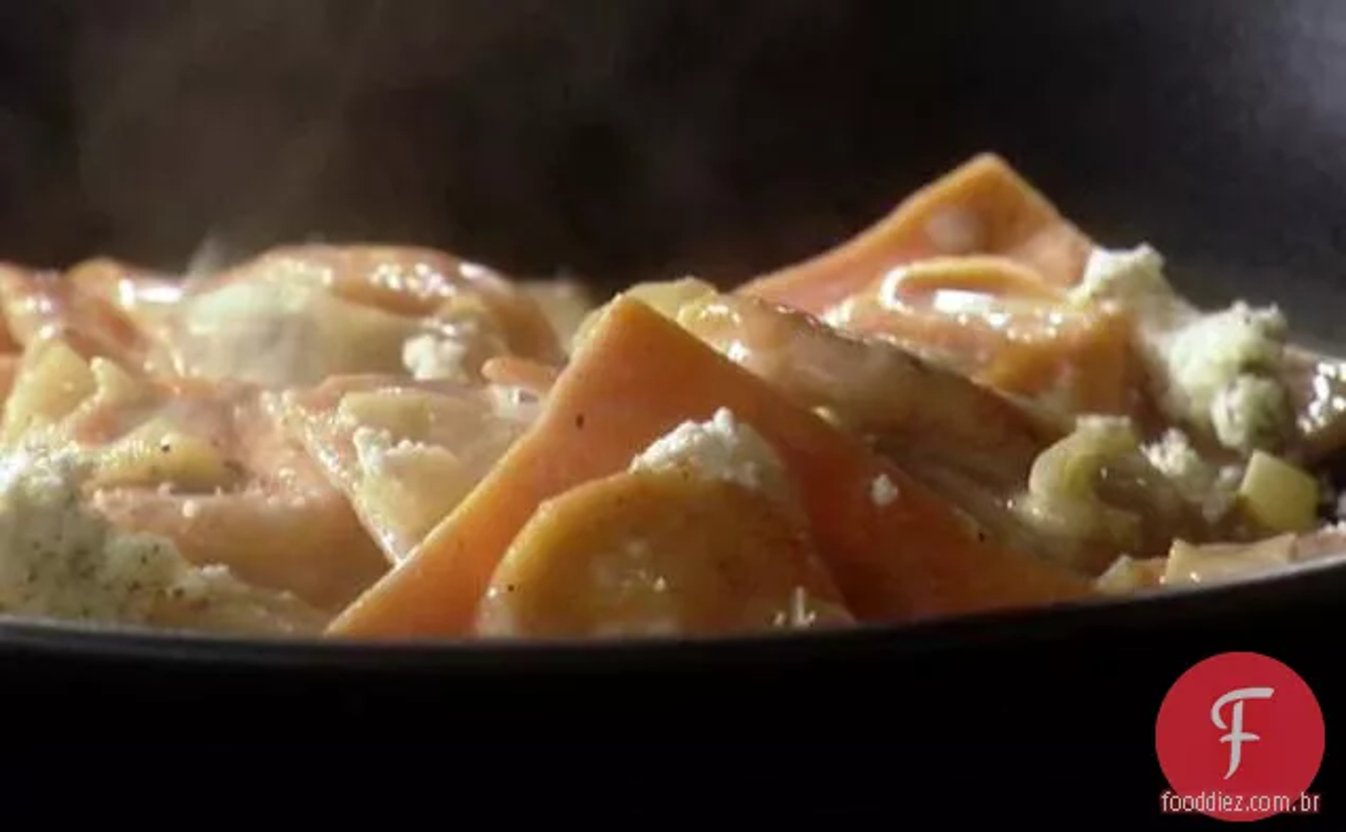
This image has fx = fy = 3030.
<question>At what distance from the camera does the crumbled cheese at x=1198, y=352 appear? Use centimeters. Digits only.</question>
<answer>41.5</answer>
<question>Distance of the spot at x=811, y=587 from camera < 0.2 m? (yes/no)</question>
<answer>No</answer>
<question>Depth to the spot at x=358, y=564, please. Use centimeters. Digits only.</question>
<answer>34.7</answer>
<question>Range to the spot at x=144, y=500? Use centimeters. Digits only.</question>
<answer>35.0</answer>
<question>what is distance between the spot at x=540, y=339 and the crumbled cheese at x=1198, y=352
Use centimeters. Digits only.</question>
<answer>10.0</answer>
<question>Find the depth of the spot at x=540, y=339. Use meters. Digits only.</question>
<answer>0.454</answer>
